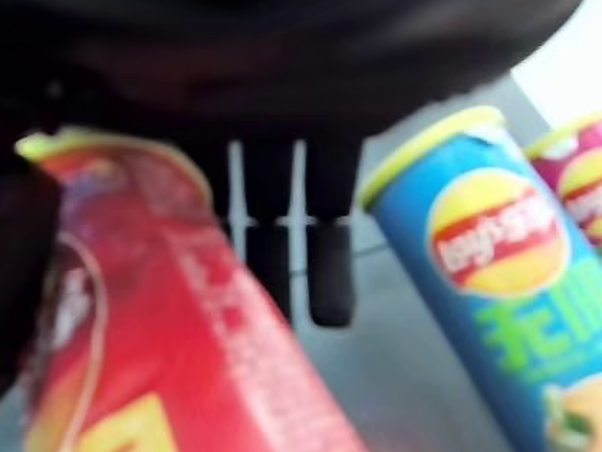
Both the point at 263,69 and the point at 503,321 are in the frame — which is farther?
the point at 503,321

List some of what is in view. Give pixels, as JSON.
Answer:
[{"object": "red can", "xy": [201, 426]}]

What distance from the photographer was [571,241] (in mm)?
179

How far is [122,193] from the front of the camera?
3.02 inches

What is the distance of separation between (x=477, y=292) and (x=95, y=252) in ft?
0.505

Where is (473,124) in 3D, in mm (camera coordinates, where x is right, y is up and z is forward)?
(68, 41, 184)

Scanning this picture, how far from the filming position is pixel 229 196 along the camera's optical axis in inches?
4.44

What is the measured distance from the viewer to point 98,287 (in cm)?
6.8

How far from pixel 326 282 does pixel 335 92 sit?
0.073 metres

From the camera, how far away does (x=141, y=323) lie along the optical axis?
64mm

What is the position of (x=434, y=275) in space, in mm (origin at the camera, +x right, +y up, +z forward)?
(57, -21, 192)

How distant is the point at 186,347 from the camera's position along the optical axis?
0.061 meters

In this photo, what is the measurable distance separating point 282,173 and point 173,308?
0.064 m

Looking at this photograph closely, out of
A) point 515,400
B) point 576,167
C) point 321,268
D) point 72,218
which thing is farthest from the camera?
point 576,167

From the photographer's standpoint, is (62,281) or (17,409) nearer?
(62,281)

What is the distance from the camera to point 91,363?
6.3 centimetres

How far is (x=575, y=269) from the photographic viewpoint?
0.175 meters

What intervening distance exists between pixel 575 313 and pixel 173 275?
15.9cm
